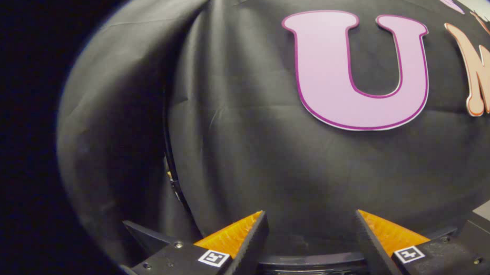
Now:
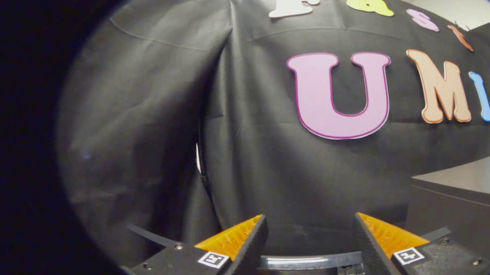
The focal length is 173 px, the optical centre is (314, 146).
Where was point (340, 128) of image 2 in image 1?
[361, 114]
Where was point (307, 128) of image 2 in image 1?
[312, 113]
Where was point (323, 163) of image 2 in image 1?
[334, 164]
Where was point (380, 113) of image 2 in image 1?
[417, 96]
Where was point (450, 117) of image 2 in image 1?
[489, 110]
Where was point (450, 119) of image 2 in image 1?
[488, 112]
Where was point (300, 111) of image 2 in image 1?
[301, 88]
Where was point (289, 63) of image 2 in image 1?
[286, 23]
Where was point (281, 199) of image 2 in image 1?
[277, 208]
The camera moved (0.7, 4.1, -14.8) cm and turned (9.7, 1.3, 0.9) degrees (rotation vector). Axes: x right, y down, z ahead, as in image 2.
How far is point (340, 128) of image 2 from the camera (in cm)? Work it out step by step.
Same point in image 1: (361, 114)
Lens distortion: too large to triangulate
Estimated depth ≈ 46.4 cm
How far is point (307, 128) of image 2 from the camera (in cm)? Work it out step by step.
Same point in image 1: (312, 113)
Lens distortion: too large to triangulate
Estimated depth ≈ 46.9 cm
